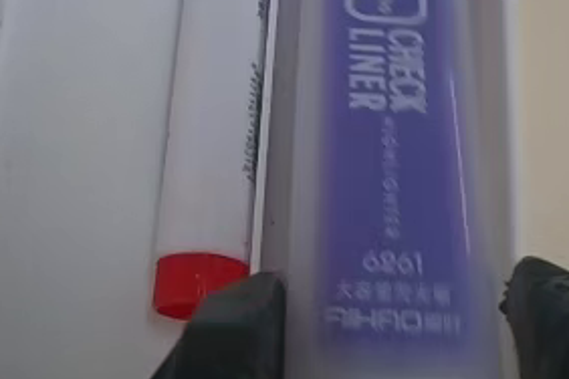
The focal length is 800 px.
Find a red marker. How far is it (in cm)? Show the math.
Location: (220, 45)
Endpoints: (182, 26), (265, 33)
Apparent size = sqrt((265 - 182)**2 + (33 - 26)**2) = 83 px
Real size ~ 1.4 cm
Depth = focal length * real size / apparent size = 800 * 1.4 / 83 = 13.5 cm
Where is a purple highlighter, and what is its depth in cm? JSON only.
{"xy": [388, 146], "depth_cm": 10.3}
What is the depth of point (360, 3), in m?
0.117
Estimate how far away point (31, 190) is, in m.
0.128
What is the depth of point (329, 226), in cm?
10.1
